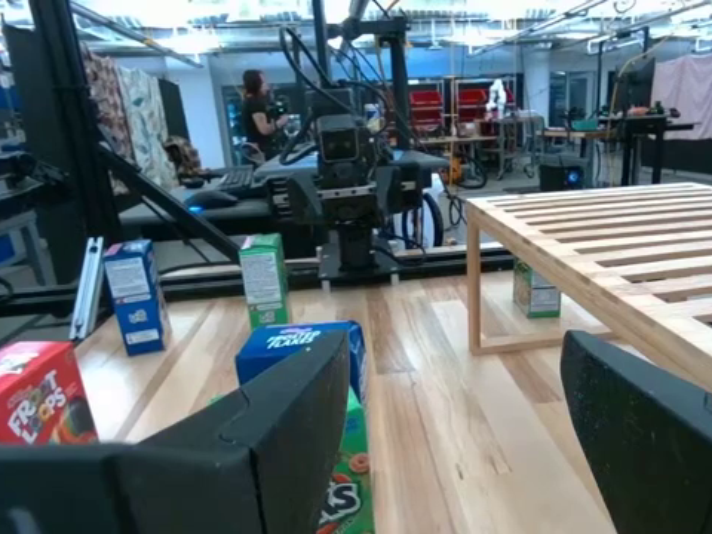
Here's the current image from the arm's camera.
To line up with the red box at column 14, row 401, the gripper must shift left.
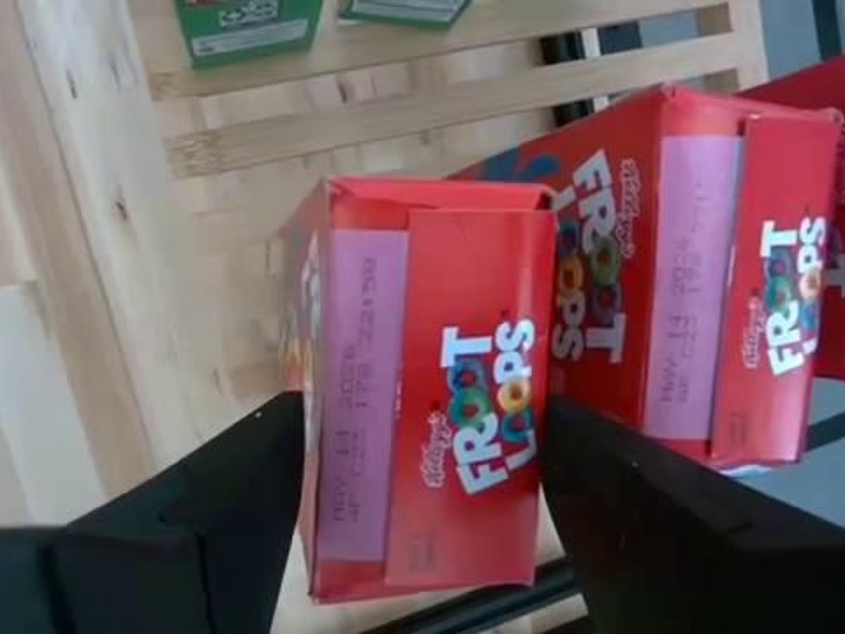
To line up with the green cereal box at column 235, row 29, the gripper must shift left.
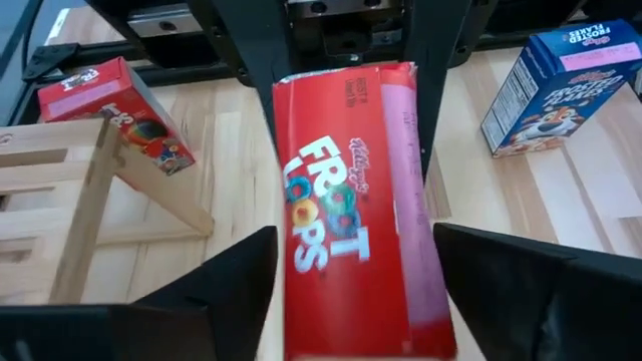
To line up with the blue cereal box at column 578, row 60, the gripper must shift right.
